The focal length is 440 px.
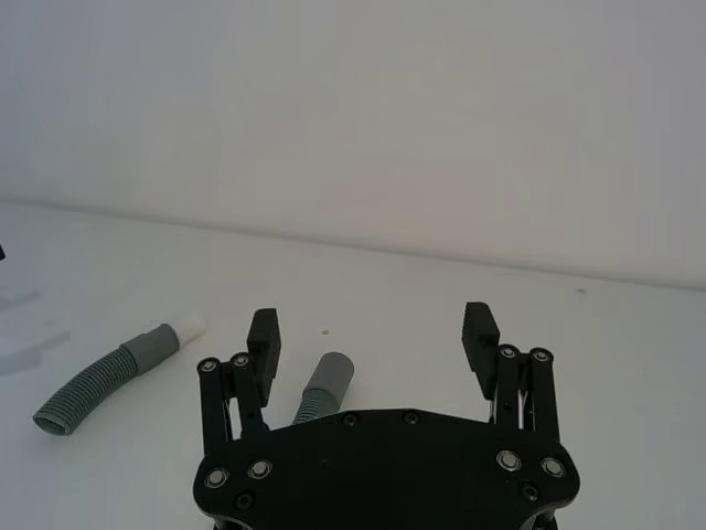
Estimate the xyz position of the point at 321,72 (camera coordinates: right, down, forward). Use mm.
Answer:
(-33, -188, 422)

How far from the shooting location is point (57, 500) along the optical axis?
256 millimetres

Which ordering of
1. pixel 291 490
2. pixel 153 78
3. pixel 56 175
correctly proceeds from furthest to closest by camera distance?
pixel 56 175 > pixel 153 78 > pixel 291 490

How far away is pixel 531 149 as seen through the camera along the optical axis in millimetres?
400

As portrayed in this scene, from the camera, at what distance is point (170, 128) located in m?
0.521

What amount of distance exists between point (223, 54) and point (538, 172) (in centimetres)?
33.7

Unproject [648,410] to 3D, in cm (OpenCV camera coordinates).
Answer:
(20.8, 10.3, 30.5)

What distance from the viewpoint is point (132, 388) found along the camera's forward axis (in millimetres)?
335

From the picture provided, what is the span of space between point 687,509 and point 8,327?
0.552 metres

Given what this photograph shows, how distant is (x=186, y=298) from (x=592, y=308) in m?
0.406

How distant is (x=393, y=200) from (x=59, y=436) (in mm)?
358

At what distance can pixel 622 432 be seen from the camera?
0.288 m

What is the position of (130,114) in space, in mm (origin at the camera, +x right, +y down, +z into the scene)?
(-273, -183, 523)

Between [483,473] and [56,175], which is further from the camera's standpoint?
[56,175]

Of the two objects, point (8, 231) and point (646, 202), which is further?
point (8, 231)

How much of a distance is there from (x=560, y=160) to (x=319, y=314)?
0.882ft

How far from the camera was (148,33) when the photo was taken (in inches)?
17.75

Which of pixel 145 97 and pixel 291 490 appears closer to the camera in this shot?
pixel 291 490

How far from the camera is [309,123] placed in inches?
18.06

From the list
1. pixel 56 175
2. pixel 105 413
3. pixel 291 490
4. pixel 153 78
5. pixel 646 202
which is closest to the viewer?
pixel 291 490

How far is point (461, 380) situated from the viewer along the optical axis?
0.354 metres

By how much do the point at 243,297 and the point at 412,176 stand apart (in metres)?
0.216

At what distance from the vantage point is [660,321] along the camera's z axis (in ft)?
1.294
